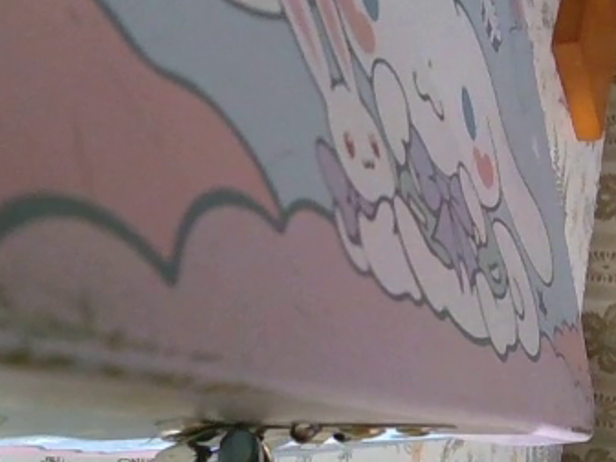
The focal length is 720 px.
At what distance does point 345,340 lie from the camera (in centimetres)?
6.4

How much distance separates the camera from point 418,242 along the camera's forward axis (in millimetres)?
83

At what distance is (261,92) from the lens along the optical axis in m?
0.063

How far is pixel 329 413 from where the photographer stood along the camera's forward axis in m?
0.066

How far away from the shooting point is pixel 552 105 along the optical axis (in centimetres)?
54.6

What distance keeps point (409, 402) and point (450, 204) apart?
1.22 inches

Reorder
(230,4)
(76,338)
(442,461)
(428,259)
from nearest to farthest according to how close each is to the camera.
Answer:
(76,338) < (230,4) < (428,259) < (442,461)

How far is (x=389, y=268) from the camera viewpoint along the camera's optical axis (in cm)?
7.5

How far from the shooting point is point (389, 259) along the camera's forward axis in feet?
0.248

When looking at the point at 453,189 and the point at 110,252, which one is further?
the point at 453,189

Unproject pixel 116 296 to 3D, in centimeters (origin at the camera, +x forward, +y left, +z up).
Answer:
(4.3, 1.2, -0.4)

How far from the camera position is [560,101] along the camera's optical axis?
566mm

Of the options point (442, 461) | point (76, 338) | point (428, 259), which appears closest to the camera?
point (76, 338)

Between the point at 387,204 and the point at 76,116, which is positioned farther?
the point at 387,204

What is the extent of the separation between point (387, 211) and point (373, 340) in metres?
0.016

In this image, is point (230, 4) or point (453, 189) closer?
point (230, 4)

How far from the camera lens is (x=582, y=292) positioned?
2.295 ft

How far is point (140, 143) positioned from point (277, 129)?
1.8 cm

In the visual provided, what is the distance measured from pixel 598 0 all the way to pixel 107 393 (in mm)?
600

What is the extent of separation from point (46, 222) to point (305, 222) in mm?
27

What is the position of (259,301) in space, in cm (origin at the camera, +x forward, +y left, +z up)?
(5.5, 0.4, -0.5)

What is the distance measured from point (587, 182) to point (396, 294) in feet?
2.103

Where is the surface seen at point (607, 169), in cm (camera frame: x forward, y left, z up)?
(76.6, -30.0, 6.0)
